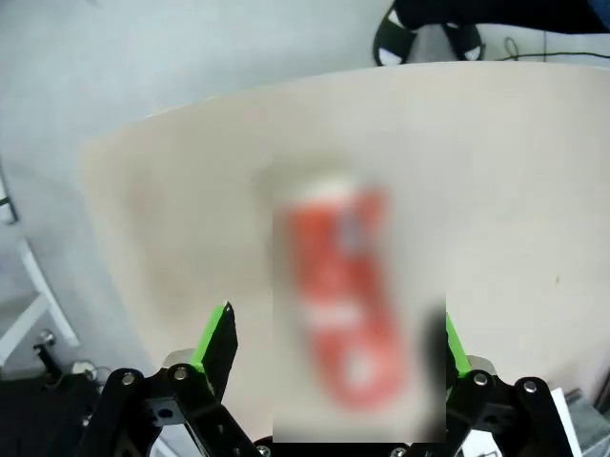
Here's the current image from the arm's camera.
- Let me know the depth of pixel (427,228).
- ~200 millimetres.
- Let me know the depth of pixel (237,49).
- ~949 millimetres.
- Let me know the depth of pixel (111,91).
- ~941 millimetres.
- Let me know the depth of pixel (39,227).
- ~1052 millimetres.
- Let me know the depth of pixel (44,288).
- ~1118 millimetres.
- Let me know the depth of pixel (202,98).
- ~989 millimetres.
